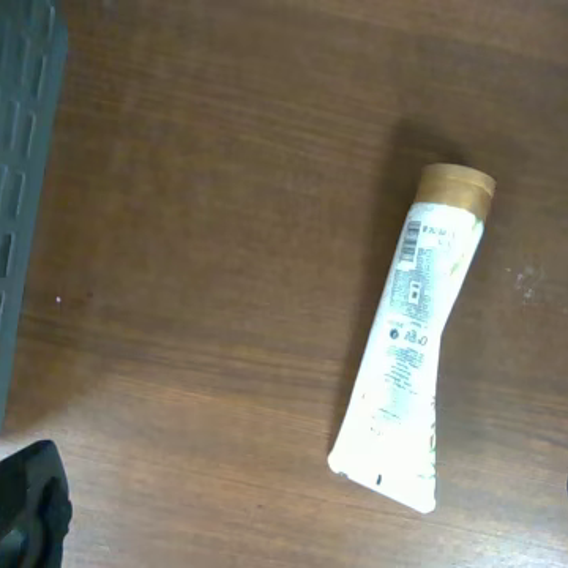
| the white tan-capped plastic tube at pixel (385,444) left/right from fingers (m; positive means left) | -0.041 |
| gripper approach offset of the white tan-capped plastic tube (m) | 0.176 |
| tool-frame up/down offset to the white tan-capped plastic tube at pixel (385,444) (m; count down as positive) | 0.160 |
